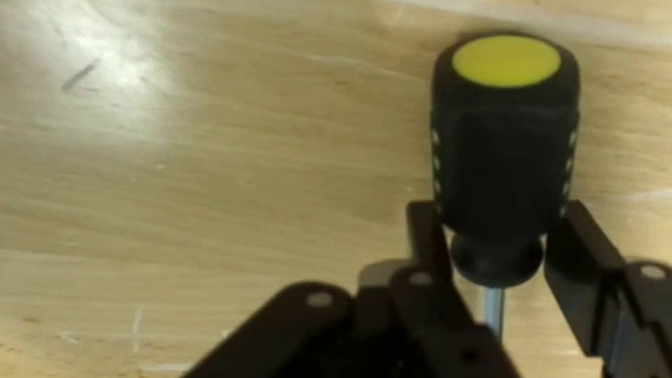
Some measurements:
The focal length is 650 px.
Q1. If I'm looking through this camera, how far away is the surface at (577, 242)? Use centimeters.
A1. around 13.7 cm

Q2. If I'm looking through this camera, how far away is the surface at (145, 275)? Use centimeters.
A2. around 21.2 cm

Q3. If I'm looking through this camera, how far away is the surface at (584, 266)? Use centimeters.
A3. around 13.3 cm

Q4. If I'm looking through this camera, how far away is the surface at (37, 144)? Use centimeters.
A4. around 18.7 cm

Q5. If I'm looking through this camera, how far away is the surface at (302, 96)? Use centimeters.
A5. around 16.3 cm

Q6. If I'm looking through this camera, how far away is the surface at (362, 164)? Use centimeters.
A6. around 17.2 cm

